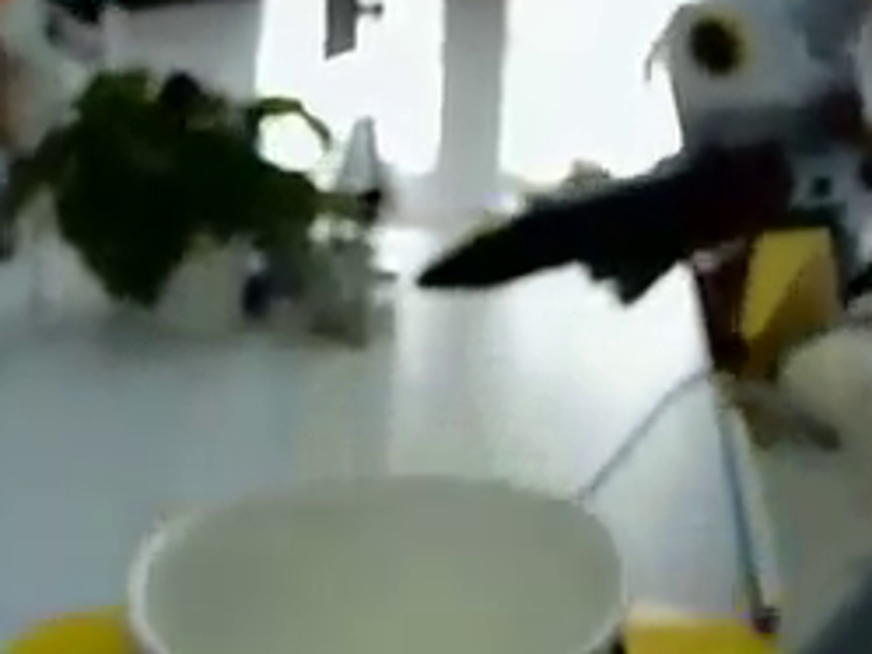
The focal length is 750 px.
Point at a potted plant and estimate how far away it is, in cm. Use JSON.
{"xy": [159, 180], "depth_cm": 70.9}
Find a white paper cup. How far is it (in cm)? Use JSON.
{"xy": [376, 652], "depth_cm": 12.0}
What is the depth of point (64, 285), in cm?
87.0
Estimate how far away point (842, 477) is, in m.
2.119
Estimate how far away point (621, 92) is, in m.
4.875
